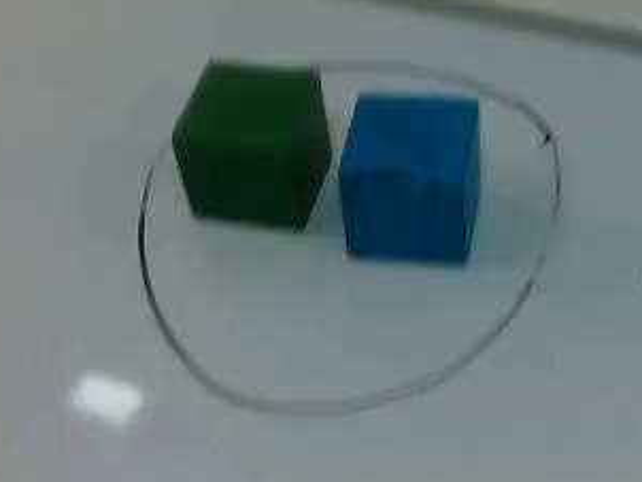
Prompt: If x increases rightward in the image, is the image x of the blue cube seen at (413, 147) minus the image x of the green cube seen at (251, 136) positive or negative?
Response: positive

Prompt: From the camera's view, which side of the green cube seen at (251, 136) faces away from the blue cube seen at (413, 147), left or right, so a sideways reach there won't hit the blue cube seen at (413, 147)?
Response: left

